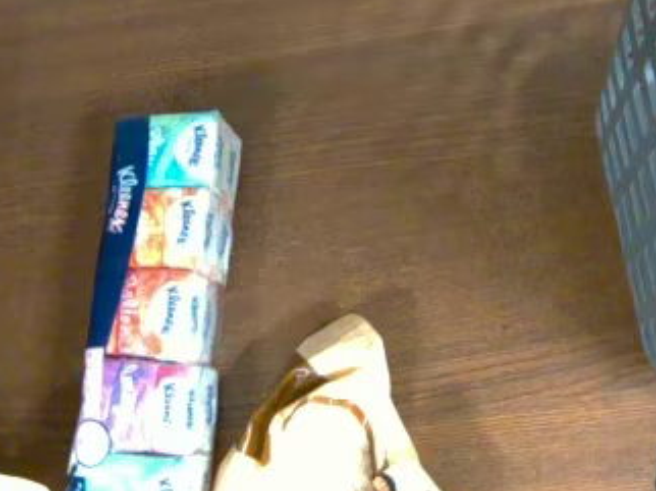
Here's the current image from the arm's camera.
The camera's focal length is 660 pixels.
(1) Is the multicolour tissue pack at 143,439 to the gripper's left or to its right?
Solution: left
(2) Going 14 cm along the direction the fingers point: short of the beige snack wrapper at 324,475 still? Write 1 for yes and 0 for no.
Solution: 1
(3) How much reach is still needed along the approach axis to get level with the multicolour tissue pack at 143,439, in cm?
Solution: around 21.6 cm
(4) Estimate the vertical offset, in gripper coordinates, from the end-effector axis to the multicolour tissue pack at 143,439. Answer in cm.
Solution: down 20.3 cm
